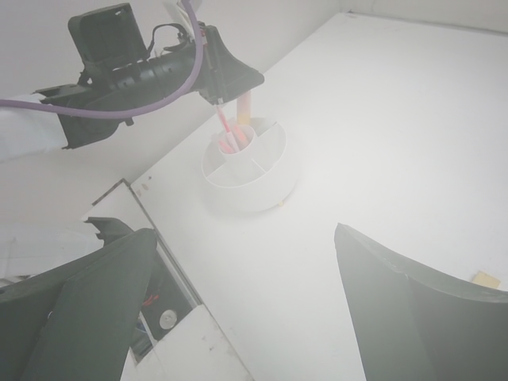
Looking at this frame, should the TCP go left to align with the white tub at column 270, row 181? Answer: no
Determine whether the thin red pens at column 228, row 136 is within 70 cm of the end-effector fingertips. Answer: yes
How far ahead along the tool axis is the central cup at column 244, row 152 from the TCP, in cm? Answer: 26.1 cm in the pointing direction.
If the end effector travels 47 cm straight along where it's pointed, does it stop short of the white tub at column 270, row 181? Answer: no
